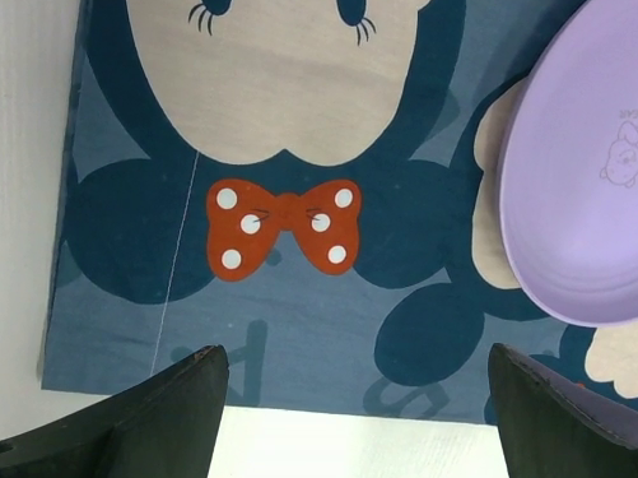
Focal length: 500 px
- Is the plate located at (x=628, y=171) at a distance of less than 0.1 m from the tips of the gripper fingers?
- no
